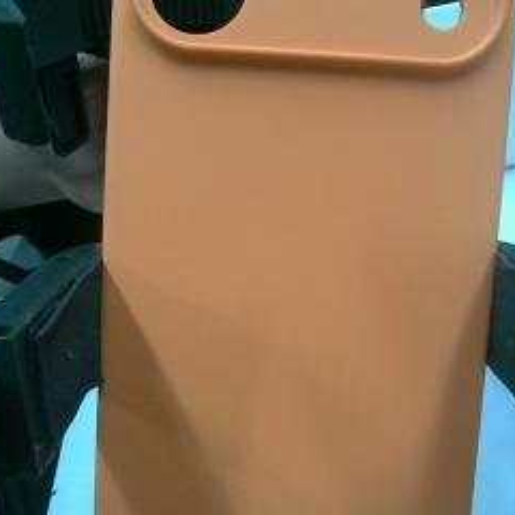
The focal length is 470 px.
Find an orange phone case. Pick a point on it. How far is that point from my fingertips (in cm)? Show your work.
Where the fingertips would meet: pixel (291, 293), depth ≈ 11.2 cm
Orange phone case: pixel (307, 123), depth ≈ 7.5 cm
Forward = object depth - fingertip depth = 7.5 - 11.2 = -3.7 cm
Right of the fingertips ≈ 0.0 cm
Down from the fingertips ≈ -3.0 cm
Total distance = √(forward² + right² + down²) = √((-3.7)² + 0.0² + (-3.0)²) = 4.8 cm
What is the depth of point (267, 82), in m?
0.075
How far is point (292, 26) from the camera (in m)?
0.074
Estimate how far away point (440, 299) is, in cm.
7.8
